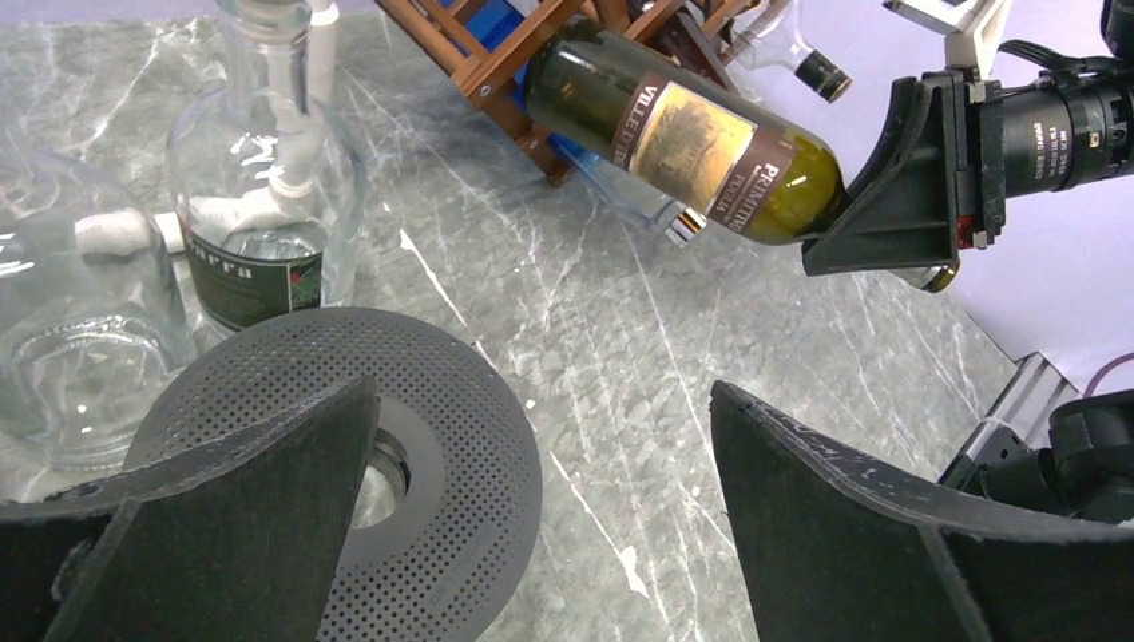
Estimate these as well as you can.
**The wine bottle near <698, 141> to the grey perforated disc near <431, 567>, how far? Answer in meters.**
about 0.275 meters

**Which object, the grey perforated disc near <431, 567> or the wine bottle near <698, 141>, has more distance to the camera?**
the wine bottle

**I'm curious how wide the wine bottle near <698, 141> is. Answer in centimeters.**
about 6.8 centimeters

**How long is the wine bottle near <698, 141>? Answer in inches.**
about 8.3 inches

